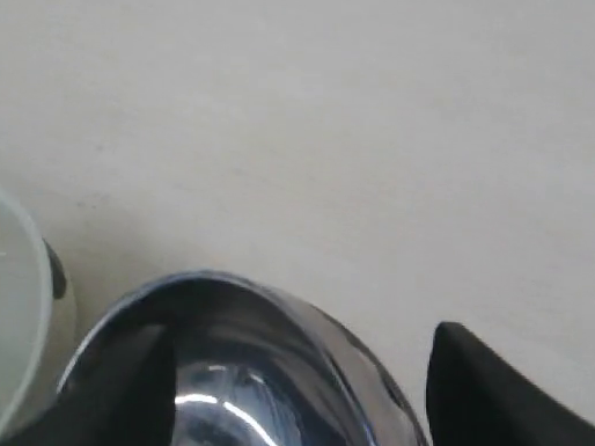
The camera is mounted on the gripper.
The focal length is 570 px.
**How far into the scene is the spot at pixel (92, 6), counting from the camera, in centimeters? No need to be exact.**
33 cm.

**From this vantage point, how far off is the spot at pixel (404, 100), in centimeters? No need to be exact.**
26 cm.

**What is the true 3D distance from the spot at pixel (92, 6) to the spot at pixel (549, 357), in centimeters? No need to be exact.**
30 cm.

